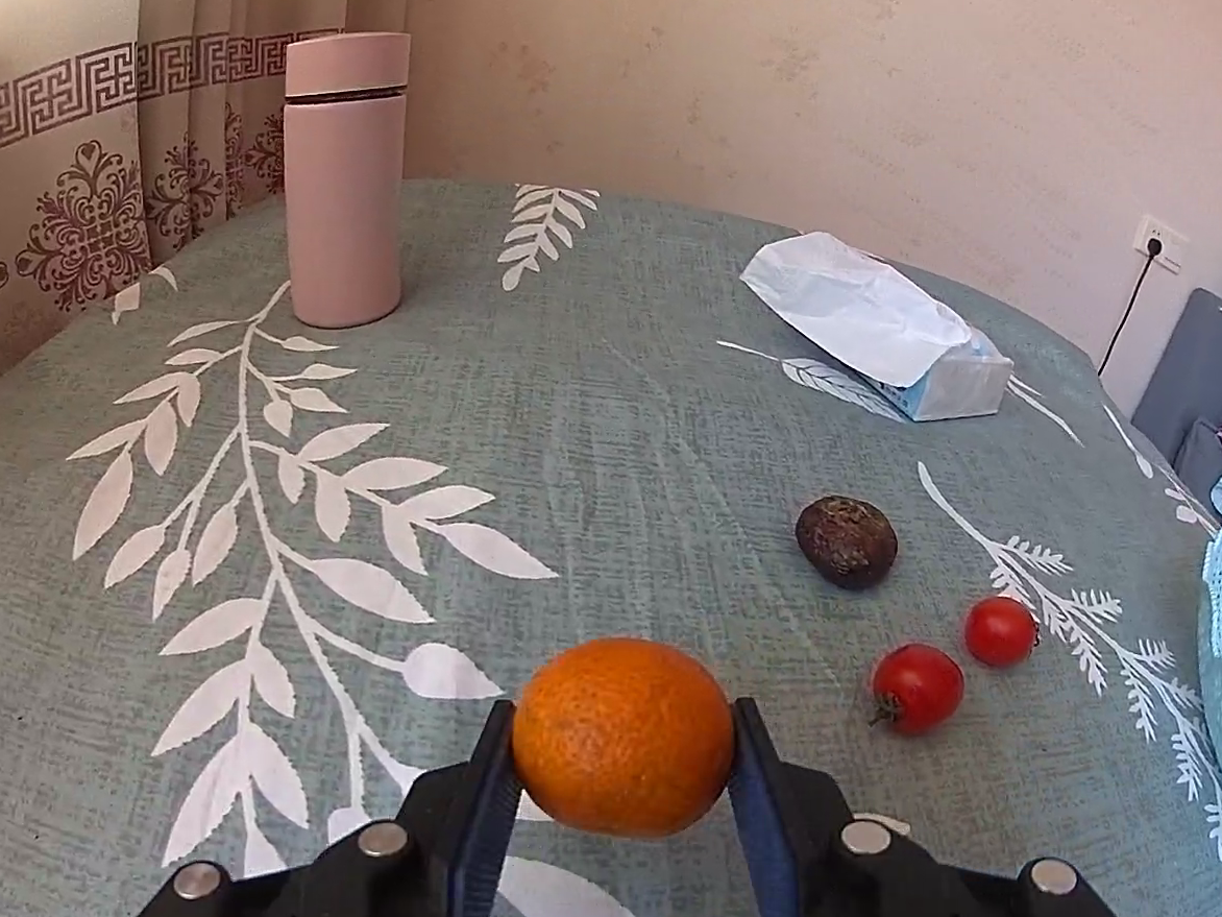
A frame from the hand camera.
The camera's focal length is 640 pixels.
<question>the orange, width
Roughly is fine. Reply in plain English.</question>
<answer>The true width of the orange is 38 millimeters.</answer>
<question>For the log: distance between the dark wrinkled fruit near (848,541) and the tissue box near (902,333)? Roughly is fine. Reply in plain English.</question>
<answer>The vector from the dark wrinkled fruit to the tissue box has a length of 158 millimeters.</answer>
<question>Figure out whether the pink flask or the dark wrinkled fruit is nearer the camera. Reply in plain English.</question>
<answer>Between the pink flask and the dark wrinkled fruit, the nearer to the camera turns out to be the dark wrinkled fruit.</answer>
